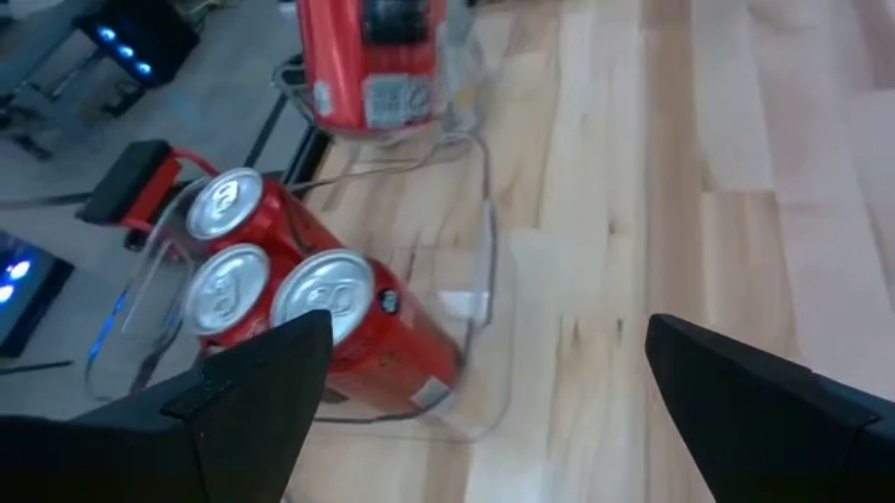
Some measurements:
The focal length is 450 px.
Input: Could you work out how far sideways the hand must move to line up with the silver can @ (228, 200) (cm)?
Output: 15.0cm left
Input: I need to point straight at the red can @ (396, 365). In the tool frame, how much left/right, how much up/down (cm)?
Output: 3.8cm left / 7.3cm down
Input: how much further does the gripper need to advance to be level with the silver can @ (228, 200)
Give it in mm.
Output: ~180mm
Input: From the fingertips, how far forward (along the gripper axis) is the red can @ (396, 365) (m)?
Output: ~0.097m
